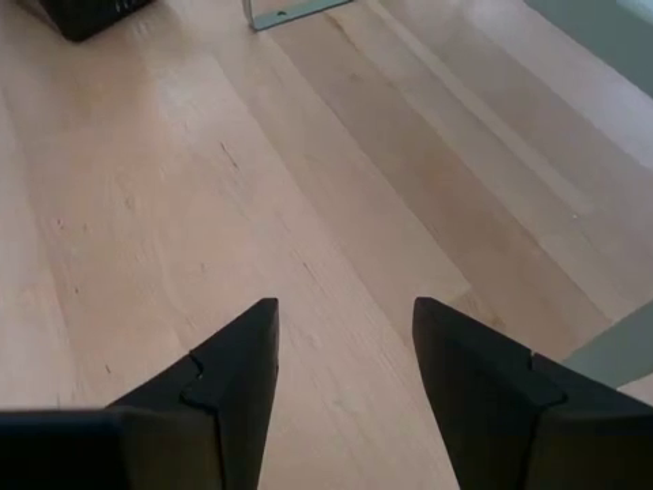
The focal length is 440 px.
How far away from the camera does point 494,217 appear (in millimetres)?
249

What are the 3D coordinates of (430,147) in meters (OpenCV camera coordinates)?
(0.064, -0.060, 0.275)

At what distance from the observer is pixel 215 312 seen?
21.6 cm

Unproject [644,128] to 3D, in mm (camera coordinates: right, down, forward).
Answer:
(203, -74, 288)

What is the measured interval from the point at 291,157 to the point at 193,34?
145 mm

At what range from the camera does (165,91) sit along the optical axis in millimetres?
295

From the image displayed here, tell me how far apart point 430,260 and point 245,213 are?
10.4 cm

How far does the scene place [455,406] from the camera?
0.278ft

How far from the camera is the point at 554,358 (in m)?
0.209

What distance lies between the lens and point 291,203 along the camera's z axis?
25.1cm

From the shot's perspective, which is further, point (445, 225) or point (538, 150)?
point (538, 150)

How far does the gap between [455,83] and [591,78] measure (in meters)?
0.096

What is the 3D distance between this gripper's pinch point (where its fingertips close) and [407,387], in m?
0.106

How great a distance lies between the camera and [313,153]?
0.270m

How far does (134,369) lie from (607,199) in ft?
0.885

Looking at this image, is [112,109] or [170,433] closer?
[170,433]

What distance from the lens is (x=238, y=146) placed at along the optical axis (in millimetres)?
272

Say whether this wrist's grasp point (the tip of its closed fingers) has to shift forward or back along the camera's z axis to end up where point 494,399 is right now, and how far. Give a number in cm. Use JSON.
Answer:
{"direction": "back", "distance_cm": 3.8}

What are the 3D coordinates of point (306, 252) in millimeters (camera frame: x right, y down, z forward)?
(-11, 4, 235)

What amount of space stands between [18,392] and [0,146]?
0.162 m

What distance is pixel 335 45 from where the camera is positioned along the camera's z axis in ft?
1.067

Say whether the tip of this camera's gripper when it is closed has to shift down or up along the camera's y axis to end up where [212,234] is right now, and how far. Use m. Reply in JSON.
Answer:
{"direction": "up", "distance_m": 0.024}

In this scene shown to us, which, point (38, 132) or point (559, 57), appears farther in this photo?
point (559, 57)

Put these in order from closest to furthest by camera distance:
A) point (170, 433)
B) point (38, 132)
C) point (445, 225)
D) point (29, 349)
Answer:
point (170, 433) < point (29, 349) < point (445, 225) < point (38, 132)

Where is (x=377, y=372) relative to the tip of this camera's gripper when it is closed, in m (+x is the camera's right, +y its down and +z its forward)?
(0.017, 0.040, 0.094)

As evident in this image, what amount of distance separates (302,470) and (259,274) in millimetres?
93

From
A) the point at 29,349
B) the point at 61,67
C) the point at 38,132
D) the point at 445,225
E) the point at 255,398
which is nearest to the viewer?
the point at 255,398
